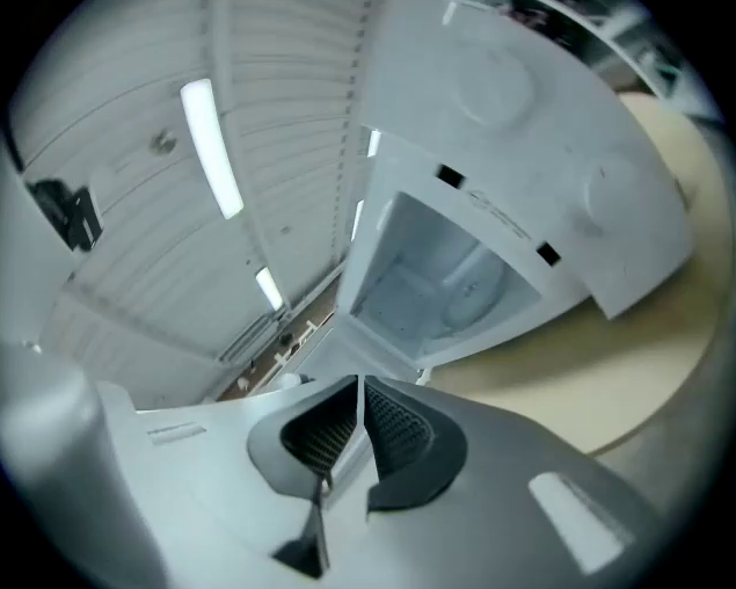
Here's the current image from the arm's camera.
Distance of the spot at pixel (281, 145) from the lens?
1.597m.

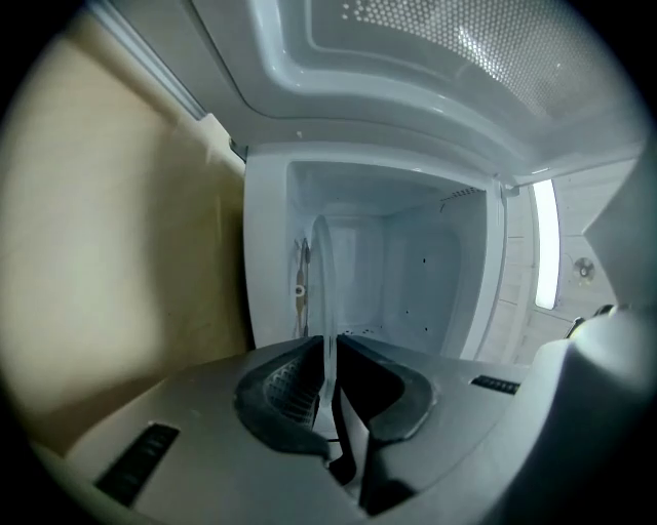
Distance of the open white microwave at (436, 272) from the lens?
0.192m.

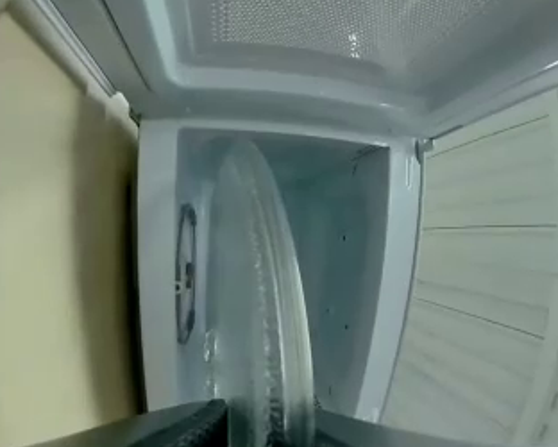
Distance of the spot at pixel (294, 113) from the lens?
0.195m.

